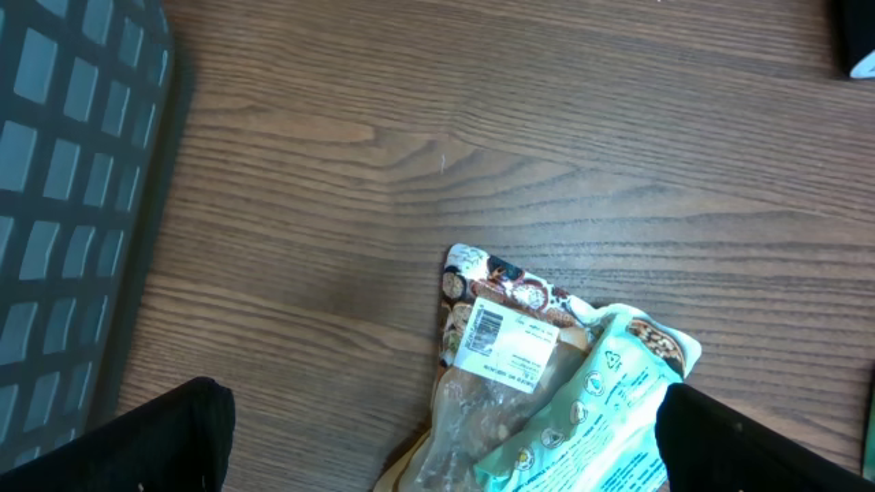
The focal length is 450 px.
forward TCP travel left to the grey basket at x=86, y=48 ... 5 inches
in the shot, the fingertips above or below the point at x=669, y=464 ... above
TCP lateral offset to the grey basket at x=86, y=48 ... 6 inches left
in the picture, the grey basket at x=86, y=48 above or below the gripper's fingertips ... above
